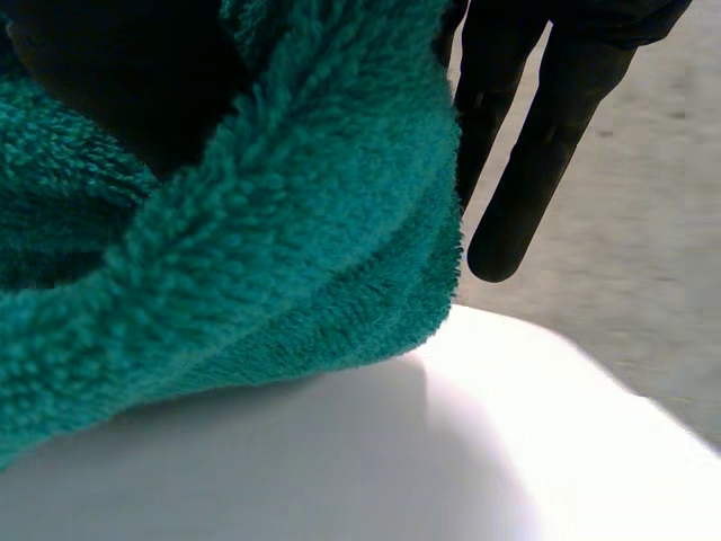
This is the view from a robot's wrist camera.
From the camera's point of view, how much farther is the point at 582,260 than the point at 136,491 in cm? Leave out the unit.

34.6

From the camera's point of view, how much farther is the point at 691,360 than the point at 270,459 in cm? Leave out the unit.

33.2

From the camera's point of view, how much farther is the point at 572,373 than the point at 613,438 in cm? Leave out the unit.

10.1

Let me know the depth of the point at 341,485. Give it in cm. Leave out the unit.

15.0

